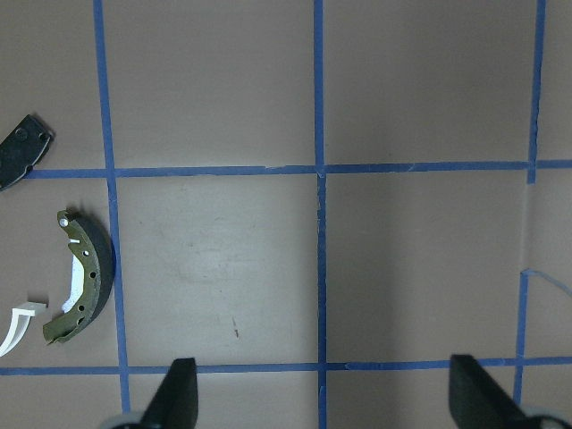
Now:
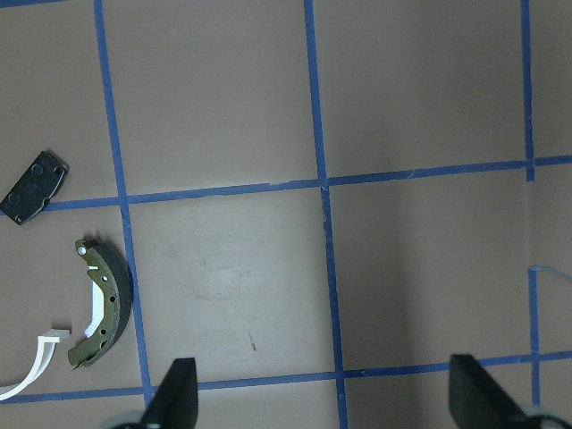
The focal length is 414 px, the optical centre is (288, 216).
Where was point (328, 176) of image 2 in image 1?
[326, 163]
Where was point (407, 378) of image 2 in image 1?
[390, 374]
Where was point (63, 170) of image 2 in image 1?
[49, 136]
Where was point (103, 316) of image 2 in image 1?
[82, 292]
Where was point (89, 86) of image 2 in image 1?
[82, 49]
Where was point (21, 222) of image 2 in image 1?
[1, 188]
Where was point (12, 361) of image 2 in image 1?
out of view
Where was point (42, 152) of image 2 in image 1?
[27, 116]
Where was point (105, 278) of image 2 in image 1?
[86, 252]
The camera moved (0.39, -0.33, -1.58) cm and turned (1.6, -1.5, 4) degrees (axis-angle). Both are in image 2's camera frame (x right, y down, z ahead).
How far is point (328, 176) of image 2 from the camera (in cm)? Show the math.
Same point in image 1: (326, 163)
Lens distortion: small
Corrected for the turn = (326, 163) rotated by (-1.6, 1.5, -4) degrees = (333, 172)
Parallax in x = 333 - 328 = 5 px, too small to triangulate
Depth by eye ≈ 48.8 cm
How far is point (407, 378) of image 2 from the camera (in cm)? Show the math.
Same point in image 1: (390, 374)
Lens distortion: small
Corrected for the turn = (390, 374) rotated by (-1.6, 1.5, -4) degrees = (414, 381)
Parallax in x = 414 - 407 = 7 px, too small to triangulate
Depth by eye ≈ 51.2 cm
